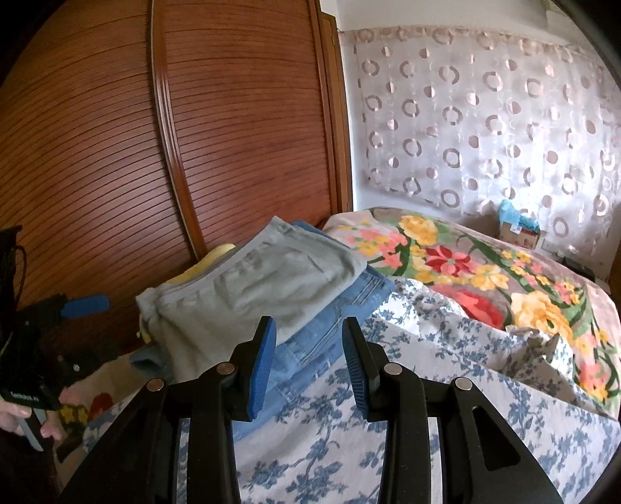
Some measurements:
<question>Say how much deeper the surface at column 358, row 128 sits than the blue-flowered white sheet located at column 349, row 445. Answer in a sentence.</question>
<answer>Depth difference is 159.5 cm.</answer>
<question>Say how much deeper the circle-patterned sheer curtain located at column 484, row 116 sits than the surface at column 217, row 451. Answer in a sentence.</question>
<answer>Depth difference is 98.1 cm.</answer>
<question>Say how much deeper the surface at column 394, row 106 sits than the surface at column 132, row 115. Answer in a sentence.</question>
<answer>Depth difference is 102.4 cm.</answer>
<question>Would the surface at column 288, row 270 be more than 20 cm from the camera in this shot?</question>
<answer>Yep</answer>
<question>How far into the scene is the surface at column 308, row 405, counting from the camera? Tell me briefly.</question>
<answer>Approximately 23.2 cm.</answer>
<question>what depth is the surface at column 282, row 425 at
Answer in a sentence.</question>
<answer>I'd say 21.4 cm.</answer>
